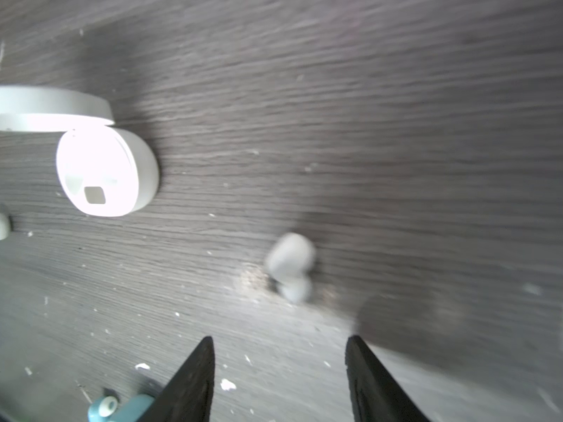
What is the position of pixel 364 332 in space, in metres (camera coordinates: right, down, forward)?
(0.035, 0.049, 0.100)

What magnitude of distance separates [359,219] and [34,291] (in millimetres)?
283

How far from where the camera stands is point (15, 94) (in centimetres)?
7.7

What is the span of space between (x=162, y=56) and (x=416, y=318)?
0.494ft

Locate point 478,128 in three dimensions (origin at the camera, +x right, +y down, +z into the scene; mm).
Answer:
(60, -24, 72)

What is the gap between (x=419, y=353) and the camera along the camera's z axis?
9.3 centimetres

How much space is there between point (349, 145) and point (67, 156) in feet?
0.448

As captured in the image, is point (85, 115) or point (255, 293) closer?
point (85, 115)

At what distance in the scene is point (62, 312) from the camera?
0.653 feet

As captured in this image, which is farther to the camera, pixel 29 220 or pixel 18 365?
pixel 18 365

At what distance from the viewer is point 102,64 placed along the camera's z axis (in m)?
0.123

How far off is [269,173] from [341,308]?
0.063 metres

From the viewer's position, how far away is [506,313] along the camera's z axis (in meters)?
0.079

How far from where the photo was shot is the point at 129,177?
0.108 meters

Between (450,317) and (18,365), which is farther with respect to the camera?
(18,365)

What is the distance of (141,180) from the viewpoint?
0.110m

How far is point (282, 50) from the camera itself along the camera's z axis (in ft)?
0.291
